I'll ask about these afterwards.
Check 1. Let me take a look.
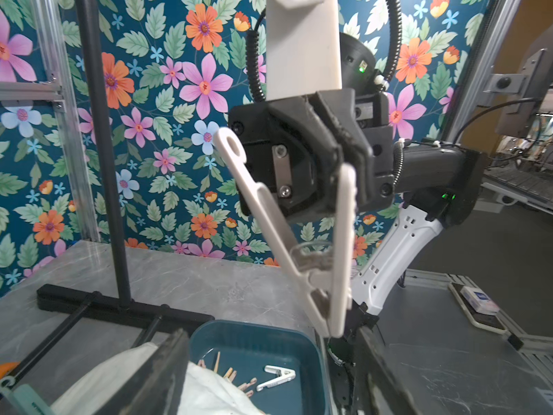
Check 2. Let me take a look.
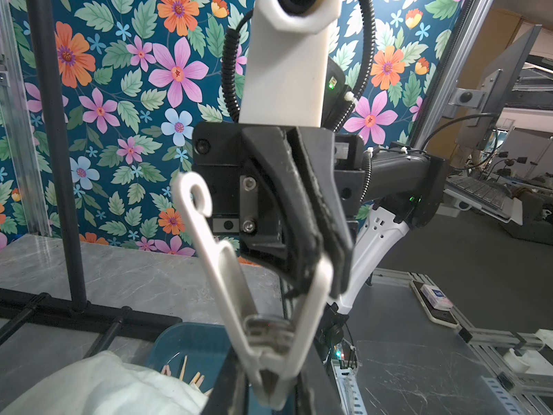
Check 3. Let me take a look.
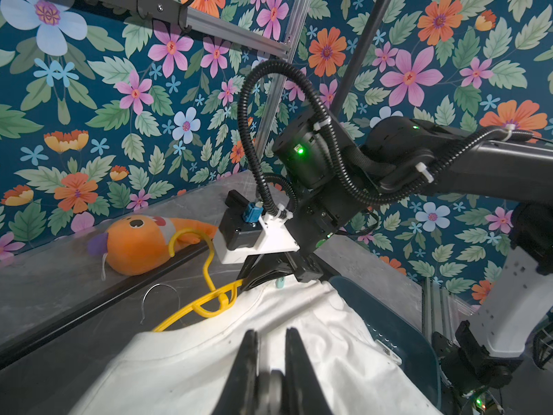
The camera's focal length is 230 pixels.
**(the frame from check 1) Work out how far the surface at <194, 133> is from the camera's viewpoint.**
645mm.

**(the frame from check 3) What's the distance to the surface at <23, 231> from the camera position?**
397mm.

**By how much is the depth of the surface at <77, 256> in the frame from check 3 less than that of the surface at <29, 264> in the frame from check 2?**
126mm.

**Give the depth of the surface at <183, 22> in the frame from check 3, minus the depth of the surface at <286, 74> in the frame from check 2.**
294mm.

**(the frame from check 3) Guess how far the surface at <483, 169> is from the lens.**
230mm.

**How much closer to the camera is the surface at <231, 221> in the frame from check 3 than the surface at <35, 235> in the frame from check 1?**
384mm.

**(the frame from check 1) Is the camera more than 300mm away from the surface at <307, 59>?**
Nope.

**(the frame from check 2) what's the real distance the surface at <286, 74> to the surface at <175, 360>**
503mm.

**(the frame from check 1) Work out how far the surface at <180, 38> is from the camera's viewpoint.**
555mm.

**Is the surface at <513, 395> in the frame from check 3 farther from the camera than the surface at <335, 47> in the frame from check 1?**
Yep.

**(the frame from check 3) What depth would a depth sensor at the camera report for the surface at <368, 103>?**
691mm.

